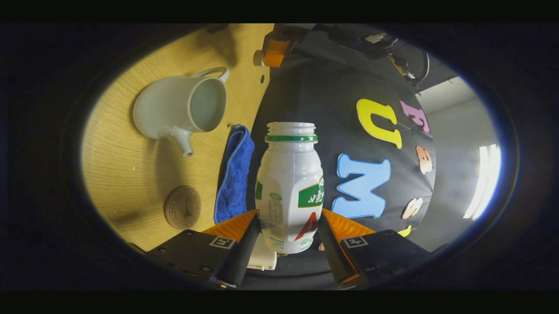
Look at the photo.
### Could you tell me the width of the bottle?
5.5 cm

### how far away is the bottle from the camera in this shot
9.2 cm

